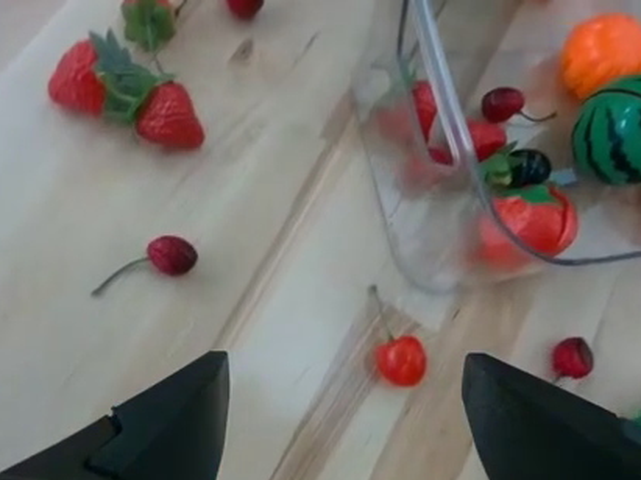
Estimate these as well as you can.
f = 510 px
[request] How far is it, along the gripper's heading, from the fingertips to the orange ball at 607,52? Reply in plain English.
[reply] Approx. 230 mm.
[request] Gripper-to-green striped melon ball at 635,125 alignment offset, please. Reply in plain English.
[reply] Adjust 168 mm right and 45 mm up.
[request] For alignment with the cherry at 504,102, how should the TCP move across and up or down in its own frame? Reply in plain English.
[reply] You'd move 108 mm right and 56 mm up.
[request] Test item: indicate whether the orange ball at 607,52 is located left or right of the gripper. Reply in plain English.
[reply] My answer: right.
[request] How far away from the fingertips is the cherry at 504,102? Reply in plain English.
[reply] About 251 mm straight-line.
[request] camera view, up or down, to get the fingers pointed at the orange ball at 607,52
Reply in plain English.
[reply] Should be up.
